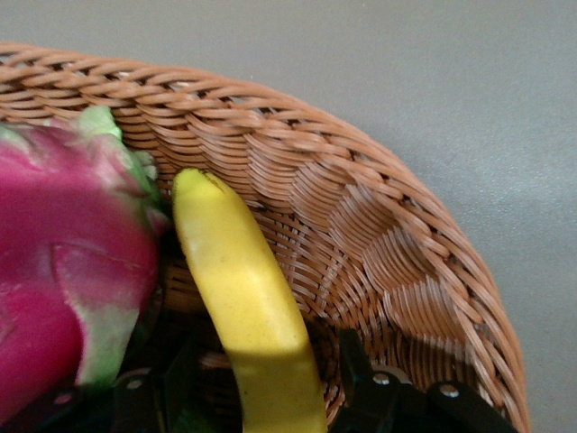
How much further away from here is the yellow banana located at column 243, row 298 than the dragon fruit located at column 54, row 271? Give it in millimetres. A rough figure will do. That's about 31 mm.
How much further away from here is the spot at column 518, row 99 than the spot at column 128, row 307? Give it in millimetres. A rough figure will do. That's about 50 mm.
How much further away from here is the spot at column 535, row 135 than the spot at column 156, row 87? Give it in millimetres. A rough figure will do. That's about 43 mm.
How far away does the spot at column 195, row 365 sit from the point where this was shot? Give it in millimetres. A rough figure will do. It's about 155 mm away.
How long would a straight line from the yellow banana located at column 243, row 298 to the dragon fruit located at column 54, row 271 be? Give it in millimetres. A rough figure will do. About 64 mm, straight-line.
Is the spot at column 526, row 218 at a shallower depth than the spot at column 56, row 111? no
how far is the spot at column 156, row 87 from the spot at column 535, row 135 in real life
Give it in millimetres. A rough figure will do. roughly 177 mm
